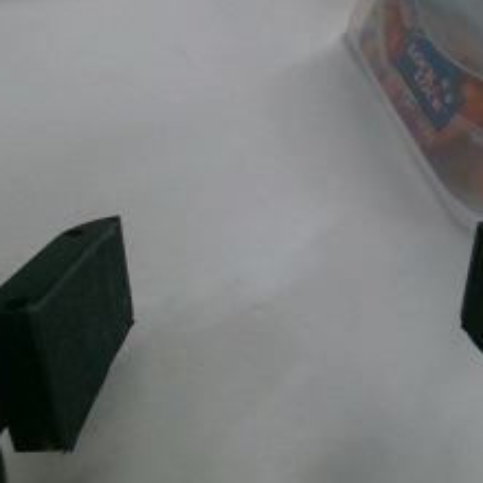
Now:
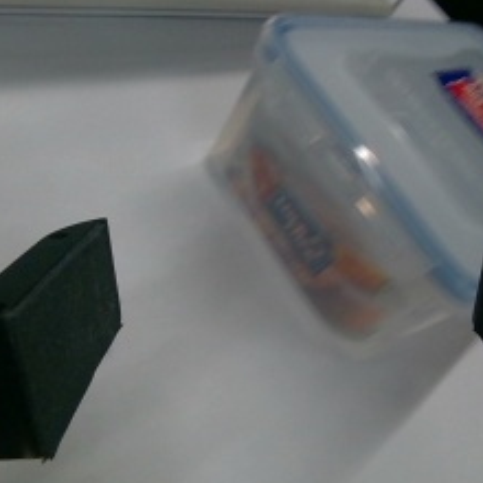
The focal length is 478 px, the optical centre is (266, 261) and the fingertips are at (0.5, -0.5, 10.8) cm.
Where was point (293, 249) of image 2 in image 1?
[419, 104]
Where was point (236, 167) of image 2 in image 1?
[370, 29]
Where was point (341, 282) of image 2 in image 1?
[469, 128]
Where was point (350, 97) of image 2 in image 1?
out of view
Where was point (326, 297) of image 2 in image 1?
[450, 156]
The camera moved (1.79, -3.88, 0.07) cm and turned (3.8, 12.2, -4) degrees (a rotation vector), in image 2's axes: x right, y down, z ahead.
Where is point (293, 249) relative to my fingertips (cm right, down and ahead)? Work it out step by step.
Same point in image 1: (419, 104)
Lens distortion: small
Without the rotation = (419, 104) rotated by (-3.8, -12.2, 4) degrees = (319, 151)
Parallax in y = 151 - 249 = -98 px
Pixels from centre = 151 - 261 = -110 px
Depth = (focal length × move down - pixels from centre × move ahead) / parallax = (478 × (-3.88) - (-110) × 0.07) / (-98) = (-1854.64 - (-7.7)) / (-98) = -1846.94 / (-98) = 18.8 cm
Right of the camera = (x - centre x) × depth / focal length = (293 - 266) × 18.8 / 478 = 1.1 cm
Down from the camera = (y - centre y) × depth / focal length = (249 - 261) × 18.8 / 478 = -0.5 cm
From the fingertips = (right, down, depth) - fingertips = (1.1, -0.5, 18.8) - (0.5, -0.5, 10.8) = (0.6, 0.0, 8.0) cm
Between the fingers? no
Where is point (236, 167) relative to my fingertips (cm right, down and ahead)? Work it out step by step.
Same point in image 1: (370, 29)
Lens distortion: small
Without the rotation = (370, 29) rotated by (-3.8, -12.2, 4) degrees = (279, 76)
Parallax in y = 76 - 167 = -91 px
Pixels from centre = 76 - 261 = -185 px
Depth = (focal length × move down - pixels from centre × move ahead) / parallax = (478 × (-3.88) - (-185) × 0.07) / (-91) = (-1854.64 - (-12.95)) / (-91) = -1841.69 / (-91) = 20.2 cm
Right of the camera = (x - centre x) × depth / focal length = (236 - 266) × 20.2 / 478 = -1.3 cm
Down from the camera = (y - centre y) × depth / focal length = (167 - 261) × 20.2 / 478 = -4.0 cm
From the fingertips = (right, down, depth) - fingertips = (-1.3, -4.0, 20.2) - (0.5, -0.5, 10.8) = (-1.8, -3.5, 9.4) cm
Between the fingers? no
